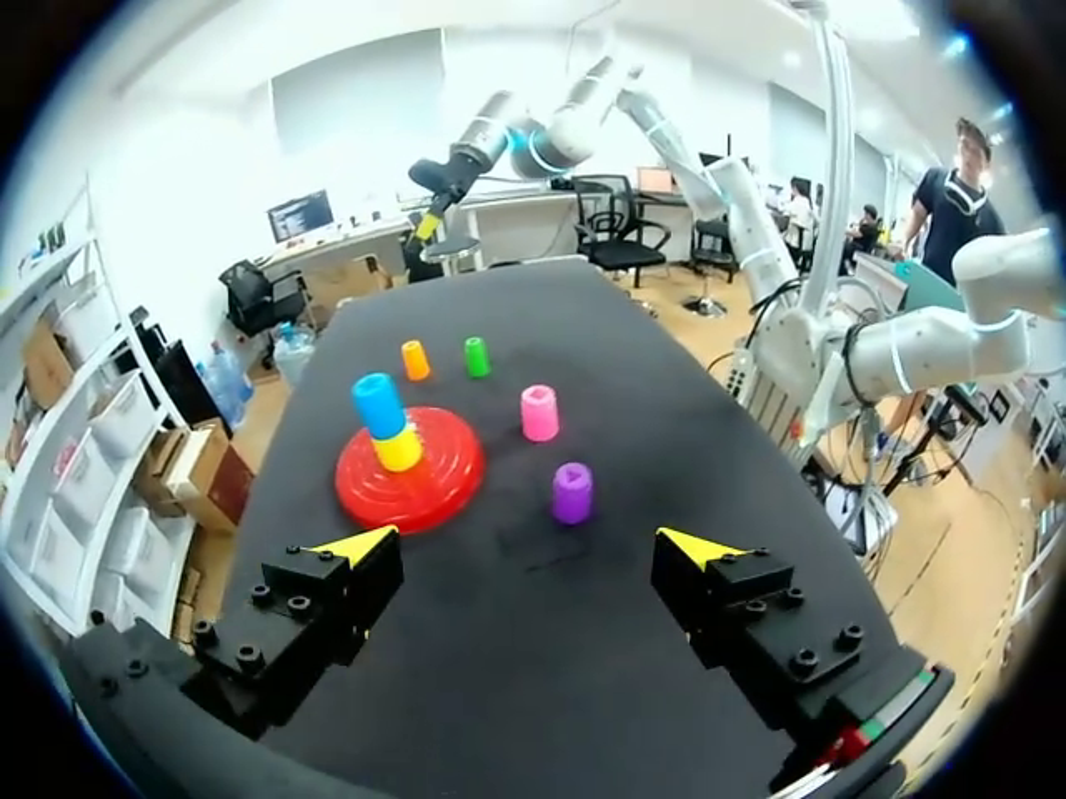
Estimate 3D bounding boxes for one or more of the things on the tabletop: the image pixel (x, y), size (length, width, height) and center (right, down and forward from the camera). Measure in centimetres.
purple cylinder: [572, 481]; [3.1, 3.0, 5.1]; [3.5, 8.9, 30.9] cm
pink cylinder: [538, 401]; [3.8, 3.7, 5.0]; [0.9, 1.8, 40.5] cm

